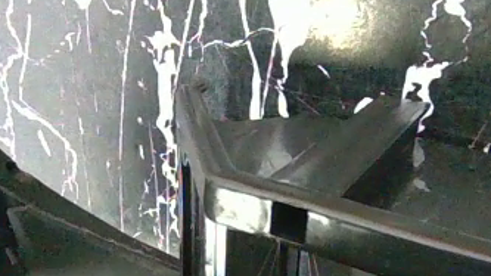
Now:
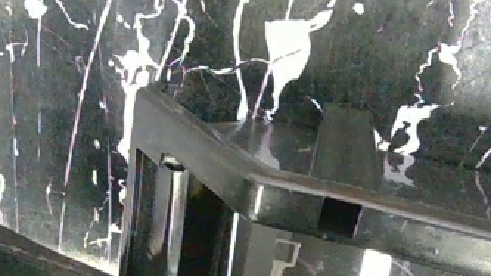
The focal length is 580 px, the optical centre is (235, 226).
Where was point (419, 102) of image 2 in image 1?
[428, 61]
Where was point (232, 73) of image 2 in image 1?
[243, 44]
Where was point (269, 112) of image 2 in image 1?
[280, 82]
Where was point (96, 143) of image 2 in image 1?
[139, 120]
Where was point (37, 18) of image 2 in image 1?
[85, 9]
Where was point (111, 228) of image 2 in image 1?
[158, 198]
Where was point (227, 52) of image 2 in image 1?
[237, 24]
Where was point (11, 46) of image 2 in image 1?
[68, 36]
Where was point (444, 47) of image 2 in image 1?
out of view
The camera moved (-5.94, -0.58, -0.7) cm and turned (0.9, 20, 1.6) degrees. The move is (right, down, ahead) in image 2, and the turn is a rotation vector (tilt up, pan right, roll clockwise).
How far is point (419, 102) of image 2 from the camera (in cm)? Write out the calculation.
In image 1: (428, 61)
Lens distortion: small
Without the rotation = (428, 61) rotated by (-0.9, -20, -1.6) degrees = (214, 76)
Parallax in x = 214 - 419 = -205 px
Pixels from centre = 214 - 235 = -21 px
Depth = (focal length * move right - pixels from centre * move ahead) / parallax = (580 * (-5.94) - (-21) * (-0.7)) / (-205) = (-3445.2 - 14.7) / (-205) = -3459.9 / (-205) = 16.9 cm
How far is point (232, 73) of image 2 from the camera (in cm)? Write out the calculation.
In image 1: (243, 44)
Lens distortion: small
Without the rotation = (243, 44) rotated by (-0.9, -20, -1.6) degrees = (28, 46)
Parallax in x = 28 - 232 = -204 px
Pixels from centre = 28 - 235 = -207 px
Depth = (focal length * move right - pixels from centre * move ahead) / parallax = (580 * (-5.94) - (-207) * (-0.7)) / (-204) = (-3445.2 - 144.9) / (-204) = -3590.1 / (-204) = 17.6 cm
